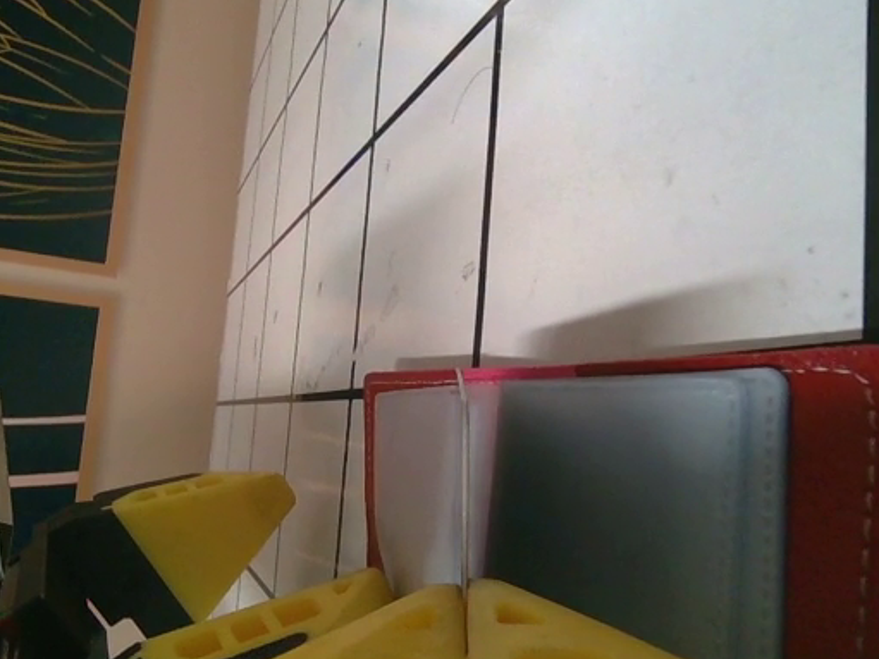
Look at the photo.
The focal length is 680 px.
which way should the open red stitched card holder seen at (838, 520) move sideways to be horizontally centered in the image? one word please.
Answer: Left.
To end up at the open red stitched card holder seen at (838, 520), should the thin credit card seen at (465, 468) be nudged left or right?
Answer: Right.
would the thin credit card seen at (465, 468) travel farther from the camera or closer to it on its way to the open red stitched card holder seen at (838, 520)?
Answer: Closer.
